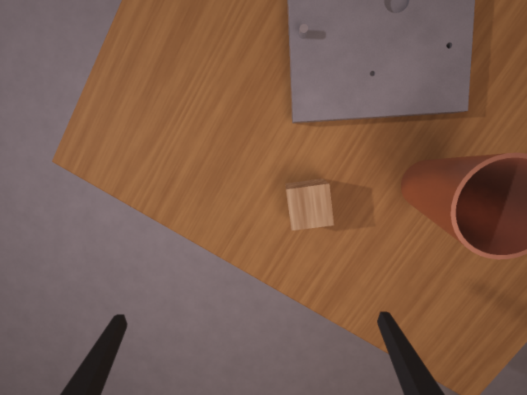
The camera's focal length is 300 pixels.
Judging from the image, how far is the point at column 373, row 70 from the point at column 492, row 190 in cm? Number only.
14
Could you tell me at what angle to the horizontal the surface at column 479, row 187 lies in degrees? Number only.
84
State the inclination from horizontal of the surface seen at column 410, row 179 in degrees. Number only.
84
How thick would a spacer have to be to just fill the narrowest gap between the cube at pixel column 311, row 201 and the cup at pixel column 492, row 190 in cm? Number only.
7
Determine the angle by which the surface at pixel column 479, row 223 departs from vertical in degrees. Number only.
6
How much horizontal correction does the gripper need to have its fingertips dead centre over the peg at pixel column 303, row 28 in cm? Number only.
17
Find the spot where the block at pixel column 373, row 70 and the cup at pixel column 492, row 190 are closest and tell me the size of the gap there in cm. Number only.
4
